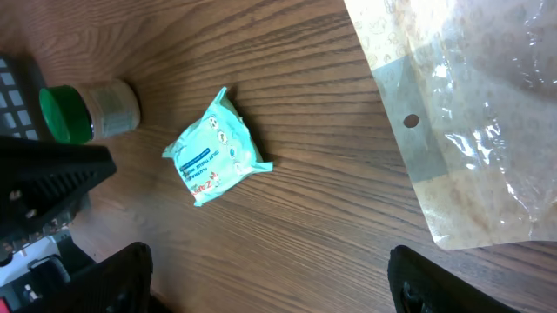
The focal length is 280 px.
The fingertips would draw level with the wipes packet after a forward move of 16 cm.
Looking down the gripper's axis, the fingertips are behind the green-lidded jar @ <90, 111> by 22 cm.
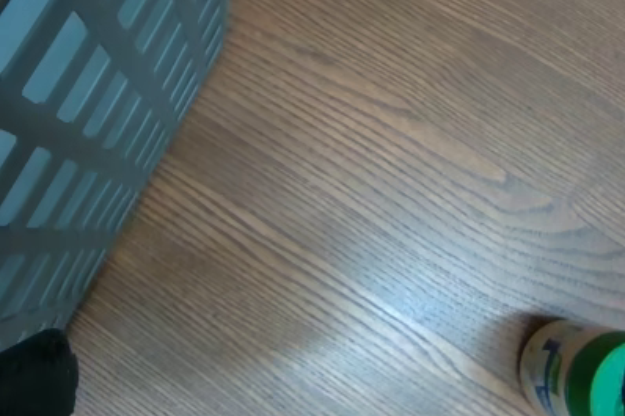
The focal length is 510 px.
The fingertips would draw level with the green-lidded jar after a forward move of 14 cm.
Looking down the gripper's axis, the fingertips are behind the grey slatted basket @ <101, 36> by 8 cm.
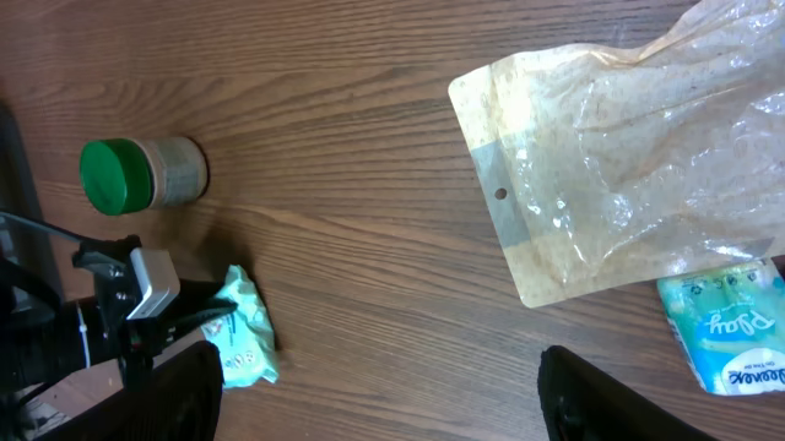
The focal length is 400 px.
The fingertips would draw level with the green-lidded jar after a forward move of 25 cm.
Looking down the gripper's axis, the fingertips are behind the wipes packet @ <724, 301> by 10 cm.
